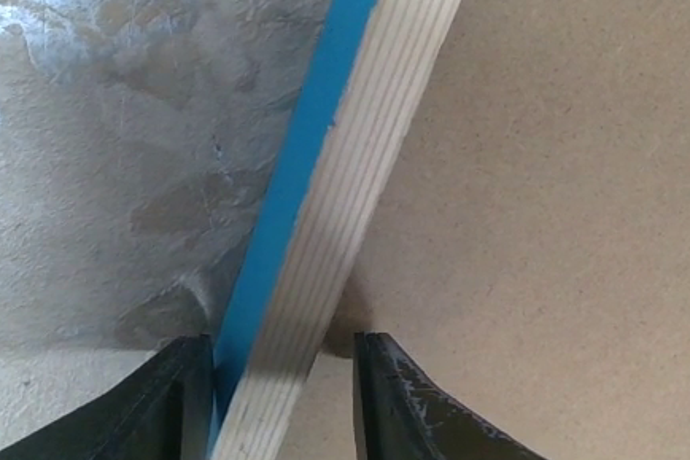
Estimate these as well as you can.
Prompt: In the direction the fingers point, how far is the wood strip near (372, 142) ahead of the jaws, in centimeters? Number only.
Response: 1.4

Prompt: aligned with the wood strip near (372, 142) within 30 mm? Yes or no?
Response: no

